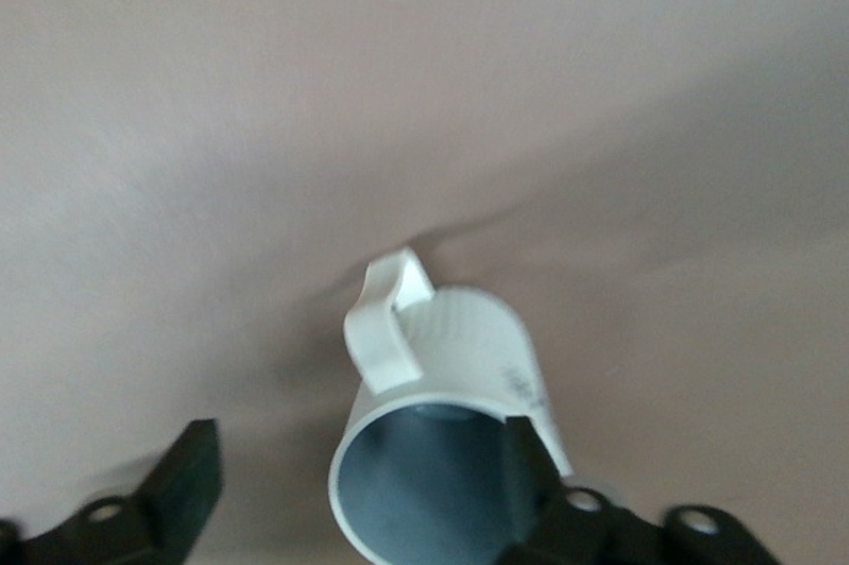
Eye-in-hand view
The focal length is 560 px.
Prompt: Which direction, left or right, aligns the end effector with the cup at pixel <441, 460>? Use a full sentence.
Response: With respect to the fingers, the cup at pixel <441, 460> is located on the right.

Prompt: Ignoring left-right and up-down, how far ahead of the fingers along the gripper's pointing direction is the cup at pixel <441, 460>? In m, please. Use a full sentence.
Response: Looking down the gripper's axis, the fingertips are behind the cup at pixel <441, 460> by 0.065 m.

